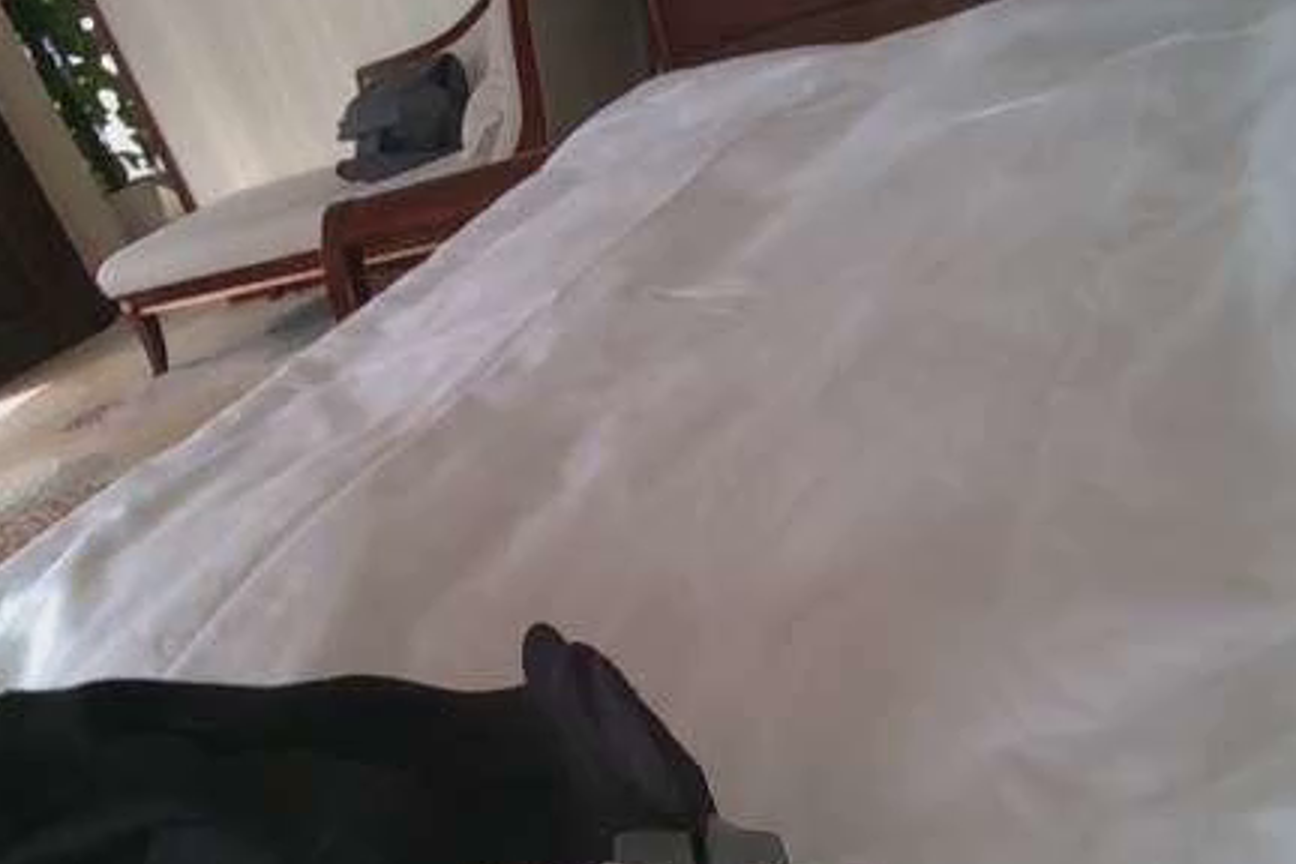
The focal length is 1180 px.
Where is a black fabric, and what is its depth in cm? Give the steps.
Location: (403, 121)
Edge pixels: (353, 140), (466, 93)
Size in pixels = √((466 − 353)² + (140 − 93)²) = 122 px
Actual size ≈ 34.2 cm
Distance = focal length × actual size ÷ size in pixels = 1180 × 34.2 ÷ 122 = 330.8 cm
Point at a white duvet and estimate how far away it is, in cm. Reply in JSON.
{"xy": [1045, 409], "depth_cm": 43.6}
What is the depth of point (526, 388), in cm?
62.0
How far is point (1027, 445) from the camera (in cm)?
41.9
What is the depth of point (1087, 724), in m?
0.307
